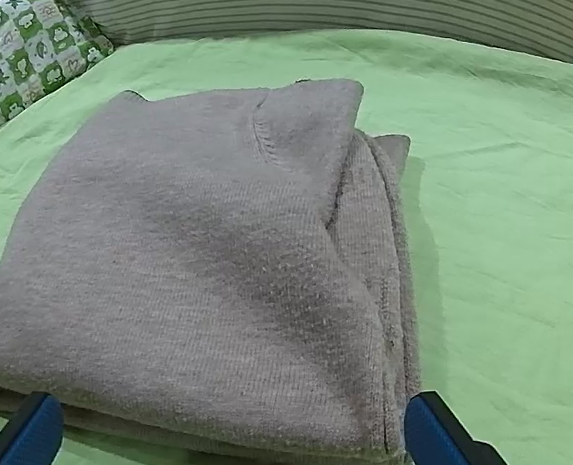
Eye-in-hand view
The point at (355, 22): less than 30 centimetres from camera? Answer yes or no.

No

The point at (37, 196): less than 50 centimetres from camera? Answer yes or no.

Yes

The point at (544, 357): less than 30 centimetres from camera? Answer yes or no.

Yes

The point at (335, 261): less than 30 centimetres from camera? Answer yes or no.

Yes

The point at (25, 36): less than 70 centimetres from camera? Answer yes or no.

Yes

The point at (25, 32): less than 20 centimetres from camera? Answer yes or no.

No

